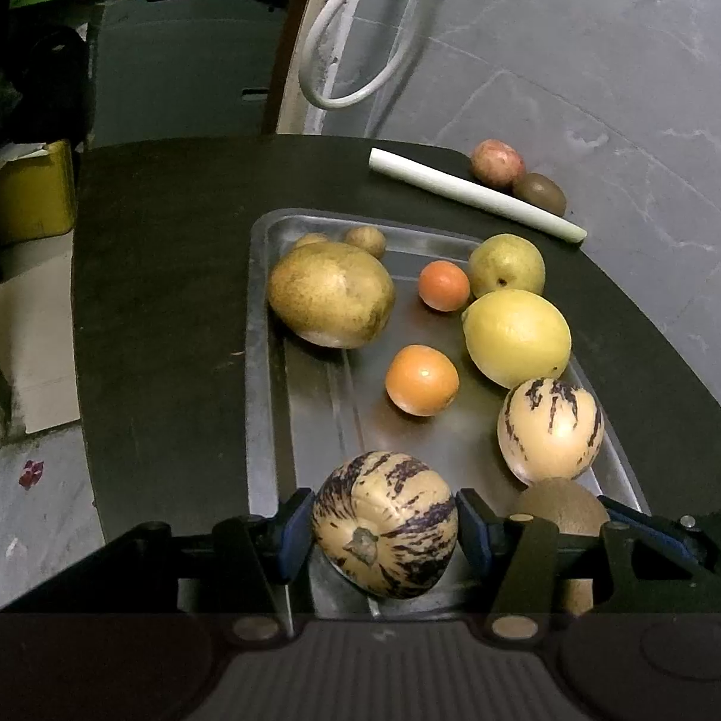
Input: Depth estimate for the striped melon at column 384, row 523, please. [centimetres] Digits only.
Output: 13.2
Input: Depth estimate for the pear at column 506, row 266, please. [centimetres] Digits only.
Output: 26.6
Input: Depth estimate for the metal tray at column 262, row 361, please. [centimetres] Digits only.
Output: 19.8
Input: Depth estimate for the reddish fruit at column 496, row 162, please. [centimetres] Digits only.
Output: 45.2
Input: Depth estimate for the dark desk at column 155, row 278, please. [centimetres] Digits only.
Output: 23.1
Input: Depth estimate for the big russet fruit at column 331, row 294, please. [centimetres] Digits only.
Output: 19.8
